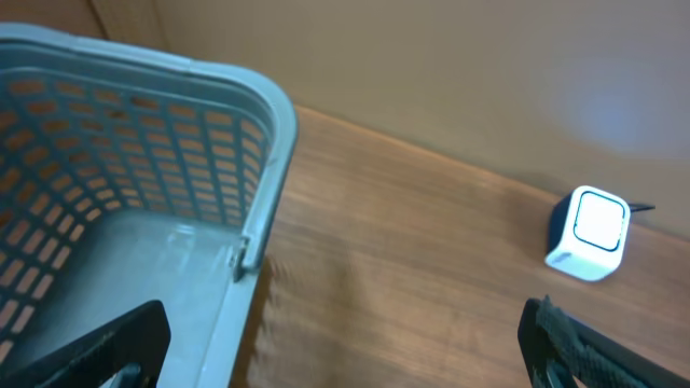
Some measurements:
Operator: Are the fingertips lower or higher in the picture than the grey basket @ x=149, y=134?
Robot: Lower
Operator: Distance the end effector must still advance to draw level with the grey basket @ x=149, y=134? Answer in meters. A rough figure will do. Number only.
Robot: 0.28
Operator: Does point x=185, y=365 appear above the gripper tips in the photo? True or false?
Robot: False
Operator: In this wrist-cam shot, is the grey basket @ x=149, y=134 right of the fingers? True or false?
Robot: False
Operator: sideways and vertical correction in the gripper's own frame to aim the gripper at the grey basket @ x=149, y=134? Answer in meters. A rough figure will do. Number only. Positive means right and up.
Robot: (-0.20, -0.03)
